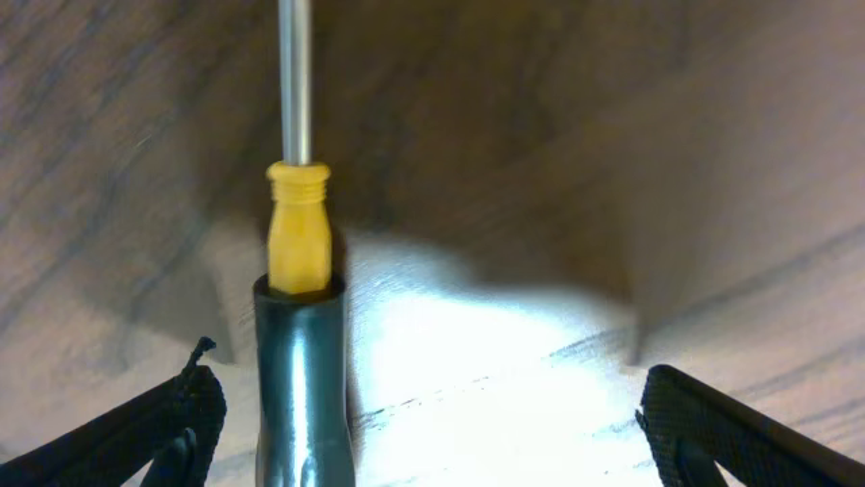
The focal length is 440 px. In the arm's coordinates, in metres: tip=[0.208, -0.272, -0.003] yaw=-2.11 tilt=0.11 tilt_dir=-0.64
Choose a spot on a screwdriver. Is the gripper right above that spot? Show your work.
Screwdriver: pixel (304, 459)
Where the gripper would land: (427, 376)
Offset right in the picture ≈ -0.026 m
Offset up in the picture ≈ -0.009 m
Picture right, in the arm's axes = (cos(yaw), sin(yaw)) = (cos(-2.11), sin(-2.11)) = (-0.513, -0.858)
Picture up, in the arm's axes = (-sin(yaw), cos(yaw)) = (0.858, -0.513)
Move = offset right × picture right + offset up × picture up = -0.026 × (-0.513, -0.858) + (-0.009) × (0.858, -0.513) = (0.006, 0.027) m
New position = tip + move = (0.208, -0.272) + (0.006, 0.027) = (0.214, -0.245) m
Distance to move = √(0.006² + 0.027²) = 0.028 m
Lined up (within 0.02 m)? 0.028 ≥ 0.02, so no
